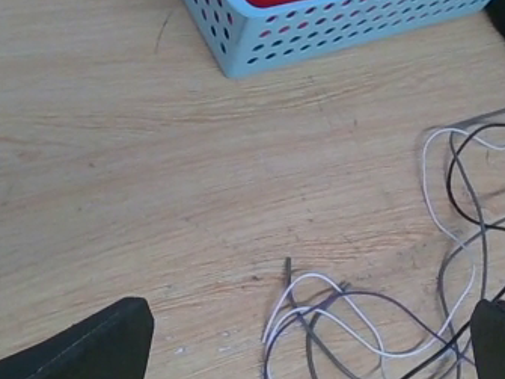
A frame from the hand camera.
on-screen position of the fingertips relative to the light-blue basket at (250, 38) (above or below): below
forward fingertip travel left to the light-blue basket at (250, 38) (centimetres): 26.5
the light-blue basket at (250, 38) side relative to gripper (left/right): left
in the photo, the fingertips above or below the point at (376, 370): above
